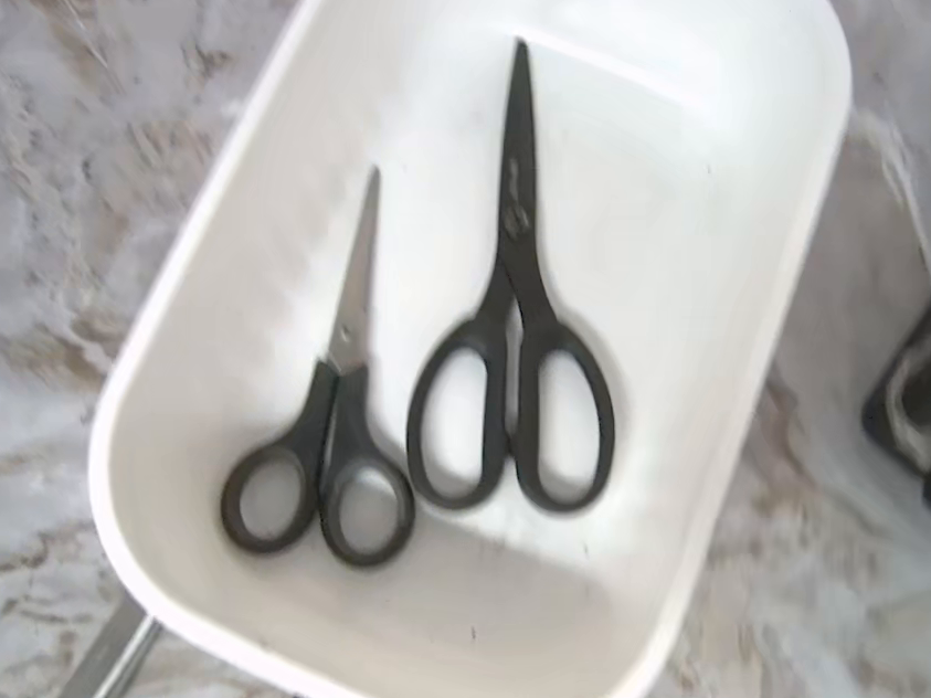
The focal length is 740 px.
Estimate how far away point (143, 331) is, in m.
0.208
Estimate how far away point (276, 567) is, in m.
0.260
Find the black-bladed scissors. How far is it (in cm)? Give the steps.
Pixel: (514, 284)
Edge pixels: (510, 455), (523, 41)
Size in pixels = √((523 - 510)² + (455 - 41)²) = 414 px
Real size ≈ 15.5 cm
Distance = focal length · real size / size in pixels = 740 · 15.5 / 414 = 27.7 cm
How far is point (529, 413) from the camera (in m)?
0.263
